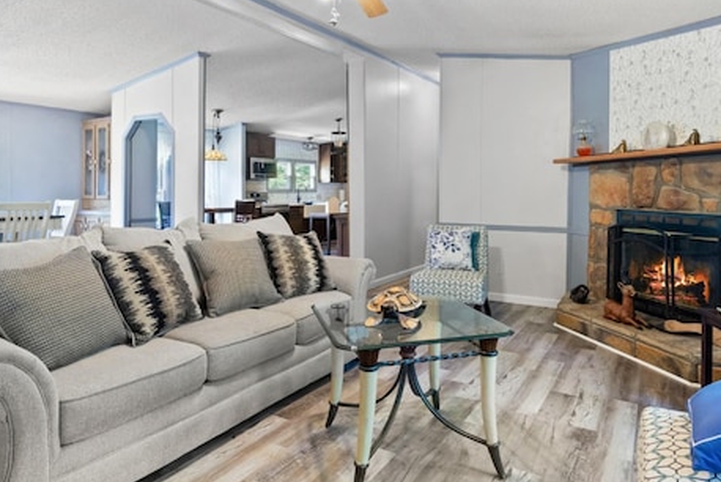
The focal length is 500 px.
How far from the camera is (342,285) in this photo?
3.37 m

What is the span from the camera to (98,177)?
769 cm

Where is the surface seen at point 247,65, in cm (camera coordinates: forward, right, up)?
(523, -118, 185)

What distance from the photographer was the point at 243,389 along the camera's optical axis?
2400 mm

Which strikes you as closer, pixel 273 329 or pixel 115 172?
pixel 273 329

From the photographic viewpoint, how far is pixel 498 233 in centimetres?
532

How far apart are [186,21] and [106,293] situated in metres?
2.79

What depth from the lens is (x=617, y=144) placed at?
4529 mm

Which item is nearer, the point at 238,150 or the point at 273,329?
the point at 273,329

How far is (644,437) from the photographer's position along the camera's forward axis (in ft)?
5.27

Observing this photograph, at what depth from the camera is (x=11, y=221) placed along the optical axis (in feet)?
12.8

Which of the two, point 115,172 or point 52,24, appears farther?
point 115,172

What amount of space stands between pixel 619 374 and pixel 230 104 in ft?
18.9

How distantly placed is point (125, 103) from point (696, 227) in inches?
244

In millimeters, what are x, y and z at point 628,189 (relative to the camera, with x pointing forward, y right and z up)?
(4344, 2348, 452)

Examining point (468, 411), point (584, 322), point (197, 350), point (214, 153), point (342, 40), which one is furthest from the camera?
point (214, 153)

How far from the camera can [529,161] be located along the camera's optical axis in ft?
16.8

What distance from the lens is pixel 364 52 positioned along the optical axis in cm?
522

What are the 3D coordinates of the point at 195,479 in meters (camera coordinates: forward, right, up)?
(2.04, -0.65, -0.93)

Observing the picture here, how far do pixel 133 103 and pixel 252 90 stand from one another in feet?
4.66

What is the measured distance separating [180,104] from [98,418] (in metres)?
4.11

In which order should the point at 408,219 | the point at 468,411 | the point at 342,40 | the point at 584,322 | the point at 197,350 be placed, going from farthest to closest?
the point at 408,219 > the point at 342,40 > the point at 584,322 > the point at 468,411 > the point at 197,350

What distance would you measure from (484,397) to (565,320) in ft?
8.17
